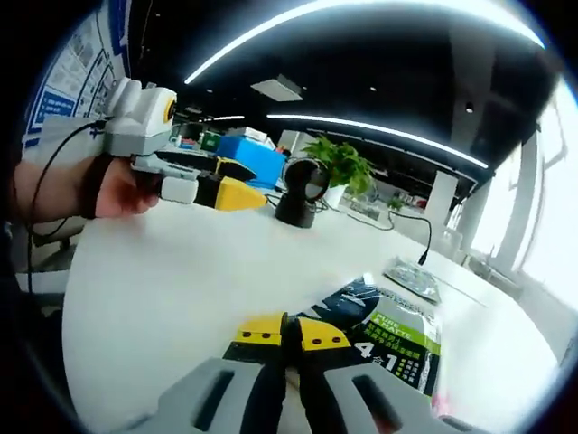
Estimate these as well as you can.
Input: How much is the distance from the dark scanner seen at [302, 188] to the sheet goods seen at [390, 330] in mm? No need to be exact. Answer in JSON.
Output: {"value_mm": 290}
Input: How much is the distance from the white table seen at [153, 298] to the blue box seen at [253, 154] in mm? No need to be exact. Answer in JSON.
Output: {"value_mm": 592}
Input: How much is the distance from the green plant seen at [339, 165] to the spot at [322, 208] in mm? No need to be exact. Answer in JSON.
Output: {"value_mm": 230}
